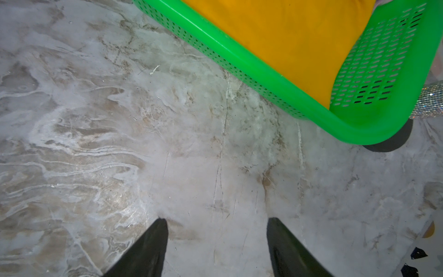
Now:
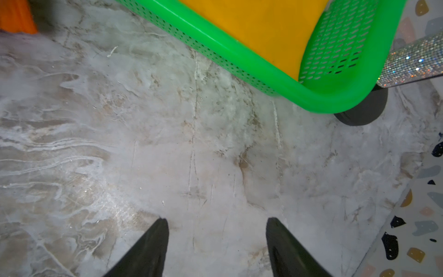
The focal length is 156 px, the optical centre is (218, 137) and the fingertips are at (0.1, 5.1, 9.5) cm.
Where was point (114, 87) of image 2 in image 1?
[153, 102]
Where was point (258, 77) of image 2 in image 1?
[289, 103]
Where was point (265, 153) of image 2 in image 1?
[288, 172]
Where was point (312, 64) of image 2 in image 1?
[339, 90]
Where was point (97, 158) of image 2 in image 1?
[134, 166]
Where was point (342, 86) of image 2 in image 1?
[373, 119]
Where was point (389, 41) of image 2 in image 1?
[423, 78]
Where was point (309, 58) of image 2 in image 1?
[336, 84]
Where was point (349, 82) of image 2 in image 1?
[380, 115]
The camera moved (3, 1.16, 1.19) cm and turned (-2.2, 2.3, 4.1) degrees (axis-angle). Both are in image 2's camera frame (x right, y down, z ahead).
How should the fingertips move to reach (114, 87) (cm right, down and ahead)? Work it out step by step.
Match in image 1: (153, 102)
Lens distortion: small
Without the rotation = (153, 102) rotated by (2.2, -2.3, -4.1) degrees = (142, 100)
Parallax in x = 142 − 114 = 28 px
Pixels from centre = 142 − 218 = -76 px
Depth = (focal length × move right − pixels from centre × move ahead) ÷ parallax = (156 × 3 − (-76) × 1.19) ÷ 28 = (468 − (-90.44)) ÷ 28 = 558.44 ÷ 28 = 19.9 cm
Right of the camera ≈ -13.3 cm
Down from the camera ≈ -6.0 cm
From the fingertips = (right, down, depth) − fingertips = (-13.3, -6.0, 19.9) − (0.1, 5.1, 9.5) = (-13.4, -11.1, 10.4) cm
Between the fingers? no
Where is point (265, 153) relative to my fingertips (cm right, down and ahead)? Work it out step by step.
Match in image 1: (288, 172)
Lens distortion: small
Without the rotation = (288, 172) rotated by (2.2, -2.3, -4.1) degrees = (282, 160)
Parallax in x = 282 − 265 = 17 px
Pixels from centre = 282 − 218 = 64 px
Depth = (focal length × move right − pixels from centre × move ahead) ÷ parallax = (156 × 3 − 64 × 1.19) ÷ 17 = (468 − 76.16) ÷ 17 = 391.84 ÷ 17 = 23.0 cm
Right of the camera ≈ 7.0 cm
Down from the camera ≈ 2.2 cm
From the fingertips = (right, down, depth) − fingertips = (7.0, 2.2, 23.0) − (0.1, 5.1, 9.5) = (6.9, -2.9, 13.5) cm
Between the fingers? no
